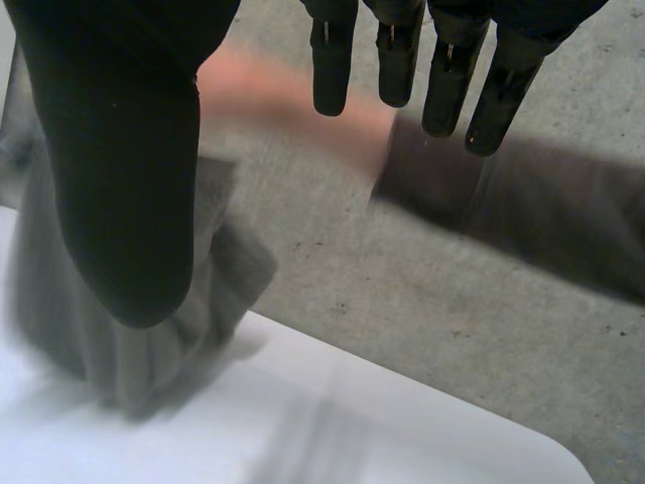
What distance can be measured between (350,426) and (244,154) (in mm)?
479

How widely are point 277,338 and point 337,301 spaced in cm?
12.4

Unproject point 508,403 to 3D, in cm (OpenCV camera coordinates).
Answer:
(32.7, 28.5, 68.0)

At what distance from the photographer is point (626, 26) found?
58.3cm

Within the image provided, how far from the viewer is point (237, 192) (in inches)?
28.81

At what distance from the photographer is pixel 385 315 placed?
0.705 meters

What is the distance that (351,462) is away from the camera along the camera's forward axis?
45.3 centimetres

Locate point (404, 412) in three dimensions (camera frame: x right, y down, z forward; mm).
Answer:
(128, 260, 591)

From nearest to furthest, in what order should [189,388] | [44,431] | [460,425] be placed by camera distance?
[44,431] < [189,388] < [460,425]

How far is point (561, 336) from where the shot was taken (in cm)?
64.9

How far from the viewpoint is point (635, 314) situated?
62.5 centimetres

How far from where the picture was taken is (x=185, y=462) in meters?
0.385

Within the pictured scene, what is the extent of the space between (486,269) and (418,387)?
232 millimetres

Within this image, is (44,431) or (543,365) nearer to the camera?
(44,431)

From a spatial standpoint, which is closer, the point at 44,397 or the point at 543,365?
the point at 44,397

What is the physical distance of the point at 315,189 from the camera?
0.702 metres

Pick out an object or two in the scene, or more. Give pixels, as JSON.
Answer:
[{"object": "towel", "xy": [217, 273]}]

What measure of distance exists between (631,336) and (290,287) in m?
0.565
